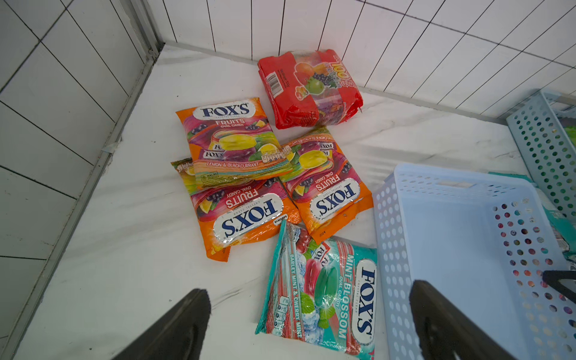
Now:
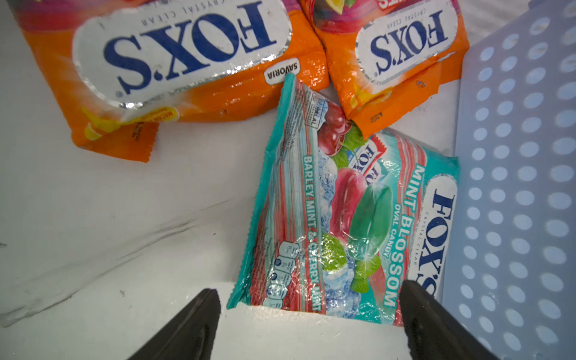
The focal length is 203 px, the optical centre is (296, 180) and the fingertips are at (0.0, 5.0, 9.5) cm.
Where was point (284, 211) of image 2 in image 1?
[282, 281]
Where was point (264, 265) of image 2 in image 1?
[272, 309]
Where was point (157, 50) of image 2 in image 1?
[237, 221]
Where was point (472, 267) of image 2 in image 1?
[394, 314]
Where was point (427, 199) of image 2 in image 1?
[358, 273]
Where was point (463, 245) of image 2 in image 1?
[390, 301]
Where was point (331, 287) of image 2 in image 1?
[306, 323]
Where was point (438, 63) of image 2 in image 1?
[354, 204]
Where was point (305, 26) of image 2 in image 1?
[289, 202]
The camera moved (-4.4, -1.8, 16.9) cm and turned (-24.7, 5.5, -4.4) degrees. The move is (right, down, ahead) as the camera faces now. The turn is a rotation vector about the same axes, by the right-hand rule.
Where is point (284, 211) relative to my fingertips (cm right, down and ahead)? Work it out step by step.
Match in image 1: (282, 281)
Lens distortion: small, but non-square pixels can throw off triangulation
Depth ≈ 12.2 cm
Right of the camera ≈ -0.7 cm
Down from the camera ≈ 1.7 cm
Offset = (right, down, depth) − fingertips = (-0.7, 1.7, 12.2) − (0.0, 5.0, 9.5) = (-0.7, -3.3, 2.7) cm
Between the fingers? no
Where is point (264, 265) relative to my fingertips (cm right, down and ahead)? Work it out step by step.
Match in image 1: (272, 309)
Lens distortion: small, but non-square pixels can throw off triangulation
Depth ≈ 12.0 cm
Right of the camera ≈ -1.9 cm
Down from the camera ≈ 4.7 cm
Offset = (right, down, depth) − fingertips = (-1.9, 4.7, 12.0) − (0.0, 5.0, 9.5) = (-1.9, -0.3, 2.5) cm
Between the fingers? no
